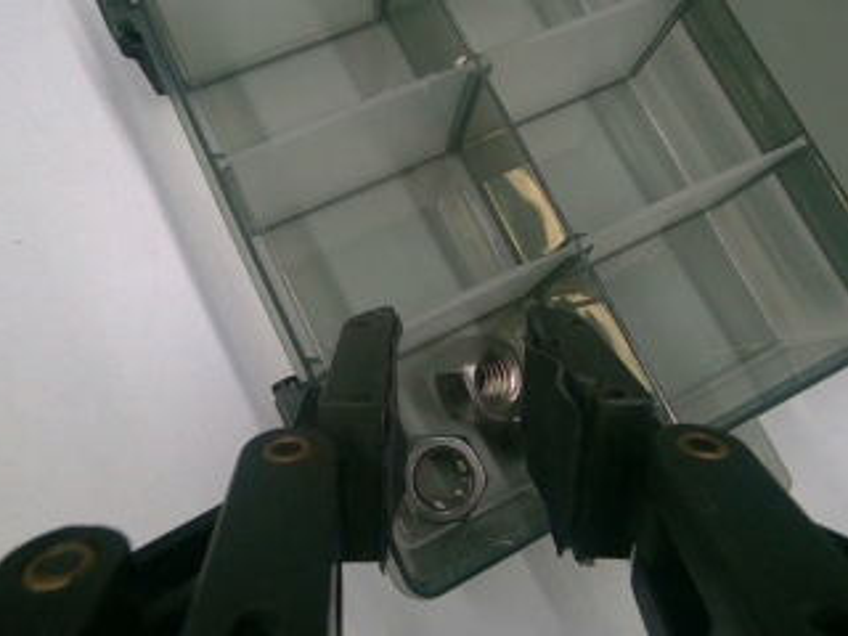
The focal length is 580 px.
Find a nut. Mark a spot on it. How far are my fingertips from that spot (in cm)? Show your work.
Where the fingertips would meet: at (457, 351), depth ≈ 11.2 cm
Nut: at (478, 367), depth ≈ 14.6 cm
Ahead = object depth - fingertip depth = 14.6 - 11.2 = 3.4 cm
Right of the fingertips ≈ 0.8 cm
Down from the fingertips ≈ 0.6 cm
Distance = √(ahead² + right² + down²) = √(3.4² + 0.8² + 0.6²) = 3.5 cm
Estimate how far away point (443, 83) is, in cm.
13.1
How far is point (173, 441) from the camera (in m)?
0.15
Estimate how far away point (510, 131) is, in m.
0.13
